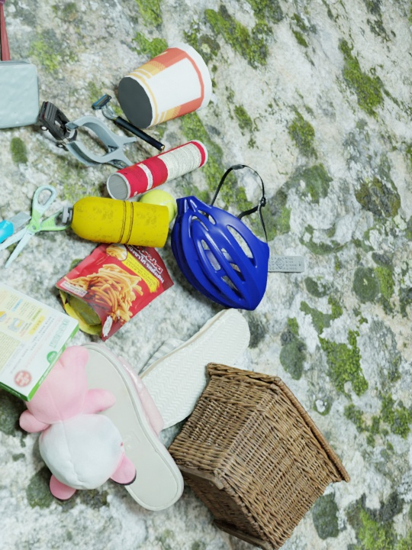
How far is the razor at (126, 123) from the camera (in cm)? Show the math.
Edge pixels: (97, 99), (164, 147)
Real span across the line of sight ≈ 14.1 cm
Span in pixels = sqrt((164 - 97)^2 + (147 - 99)^2) = 82 px
Focal length ≈ 700 px
Depth = focal length * real span / span in pixels = 700 * 14.1 / 82 = 120.4 cm
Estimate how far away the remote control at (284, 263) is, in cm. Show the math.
Edge pixels: (268, 263), (305, 263)
Real span across the line of sight ≈ 7.1 cm
Span in pixels = 305 - 268 = 37 px
Depth = focal length * real span / span in pixels = 700 * 7.1 / 37 = 134.3 cm
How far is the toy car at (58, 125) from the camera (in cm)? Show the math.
Edge pixels: (43, 102), (73, 140)
Real span across the line of sight ≈ 7.9 cm
Span in pixels = sqrt((73 - 43)^2 + (140 - 102)^2) = 48 px
Depth = focal length * real span / span in pixels = 700 * 7.9 / 48 = 115.2 cm
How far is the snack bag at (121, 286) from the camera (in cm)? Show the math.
Edge pixels: (72, 317), (155, 249)
Real span across the line of sight ≈ 17.3 cm
Span in pixels = sqrt((155 - 72)^2 + (317 - 249)^2) = 107 px
Depth = focal length * real span / span in pixels = 700 * 17.3 / 107 = 113.2 cm
